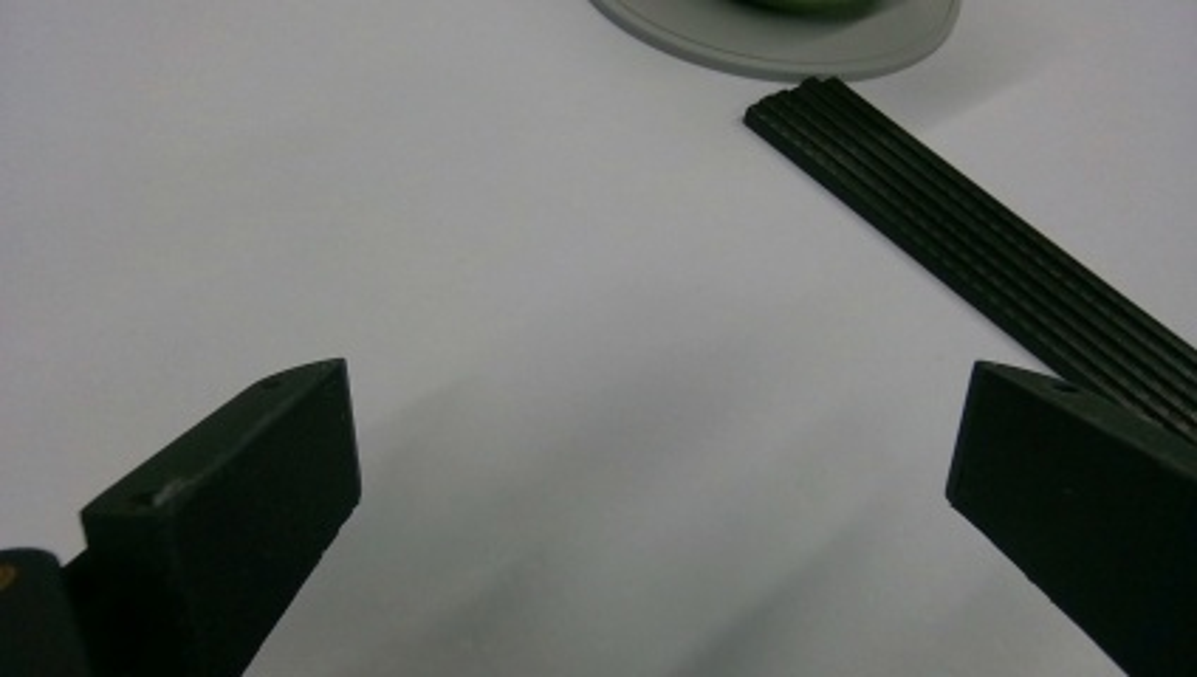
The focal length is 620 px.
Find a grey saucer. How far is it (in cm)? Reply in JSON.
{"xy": [769, 35], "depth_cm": 22.0}
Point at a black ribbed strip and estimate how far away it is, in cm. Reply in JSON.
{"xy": [975, 260], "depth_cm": 17.0}
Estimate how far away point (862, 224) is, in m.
0.18
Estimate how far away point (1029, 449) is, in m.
0.07
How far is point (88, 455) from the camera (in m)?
0.13
